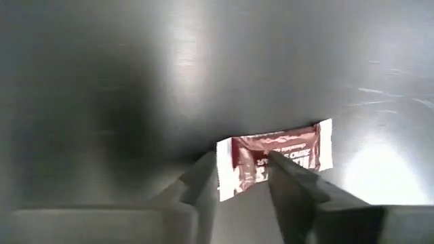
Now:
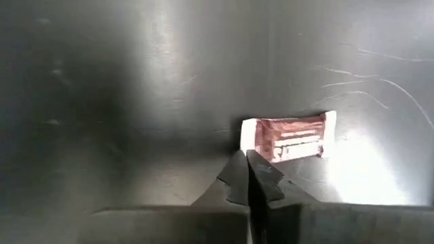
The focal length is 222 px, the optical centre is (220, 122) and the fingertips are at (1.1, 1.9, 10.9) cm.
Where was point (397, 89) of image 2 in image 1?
[428, 107]
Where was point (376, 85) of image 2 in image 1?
[405, 104]
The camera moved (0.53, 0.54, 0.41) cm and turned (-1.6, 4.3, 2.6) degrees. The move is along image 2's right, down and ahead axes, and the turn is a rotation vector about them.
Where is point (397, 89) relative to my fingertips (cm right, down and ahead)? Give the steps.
Match in image 1: (428, 107)
Lens distortion: small
With the camera's turn undone = (428, 107) rotated by (1.6, -4.3, -2.6) degrees = (398, 93)
Shift in y = 93 − 89 = 4 px, too small to triangulate
Depth ≈ 18.8 cm
Right of the camera ≈ 15.2 cm
Down from the camera ≈ -2.9 cm
Offset = (right, down, depth) − fingertips = (15.2, -2.9, 18.8) − (1.1, 1.9, 10.9) = (14.1, -4.8, 7.9) cm
Between the fingers? no
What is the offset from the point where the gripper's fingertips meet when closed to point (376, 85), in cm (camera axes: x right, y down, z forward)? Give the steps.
Match in image 1: (405, 104)
Lens distortion: small
With the camera's turn undone = (405, 104) rotated by (1.6, -4.3, -2.6) degrees = (378, 91)
Shift in y = 91 − 85 = 6 px, too small to triangulate
Depth ≈ 17.1 cm
Right of the camera ≈ 12.2 cm
Down from the camera ≈ -2.9 cm
Offset = (right, down, depth) − fingertips = (12.2, -2.9, 17.1) − (1.1, 1.9, 10.9) = (11.1, -4.8, 6.2) cm
Between the fingers? no
